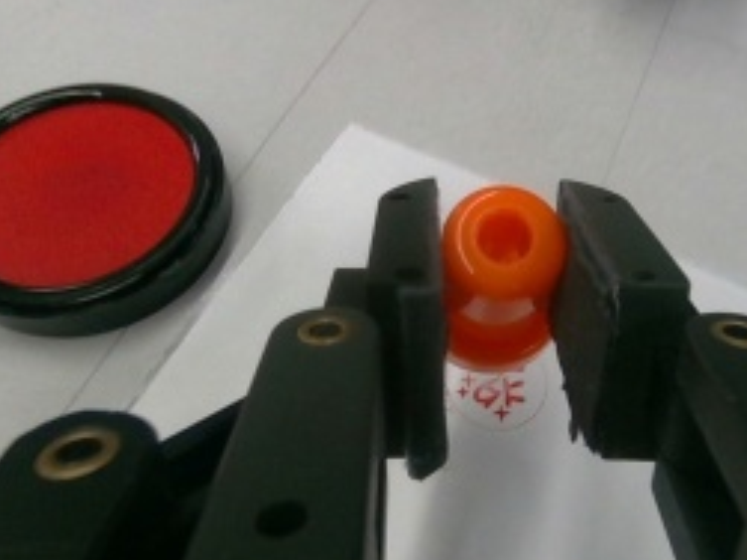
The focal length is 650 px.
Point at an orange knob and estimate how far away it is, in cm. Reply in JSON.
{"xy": [501, 230], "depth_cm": 10.5}
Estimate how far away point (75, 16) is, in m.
0.199
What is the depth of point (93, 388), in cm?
14.4
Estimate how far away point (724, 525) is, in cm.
7.2
